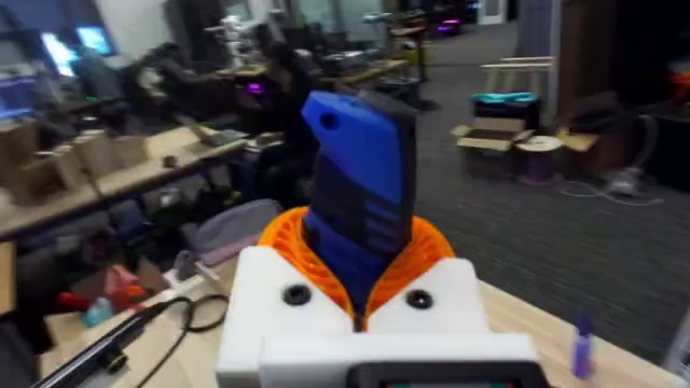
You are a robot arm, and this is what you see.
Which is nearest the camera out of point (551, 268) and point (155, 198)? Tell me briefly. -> Point (551, 268) is closer to the camera.
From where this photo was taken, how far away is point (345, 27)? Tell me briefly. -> Close to 4.0 m.
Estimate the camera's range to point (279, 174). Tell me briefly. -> The camera is 2.1 m from point (279, 174).
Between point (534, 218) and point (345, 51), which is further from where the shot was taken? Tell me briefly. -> Point (345, 51) is deeper.
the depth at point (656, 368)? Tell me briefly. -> Around 0.6 m.
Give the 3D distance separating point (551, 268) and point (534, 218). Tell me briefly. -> I'd say 0.5 m.
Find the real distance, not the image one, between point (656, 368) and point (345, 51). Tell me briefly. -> Estimated: 3.0 m.
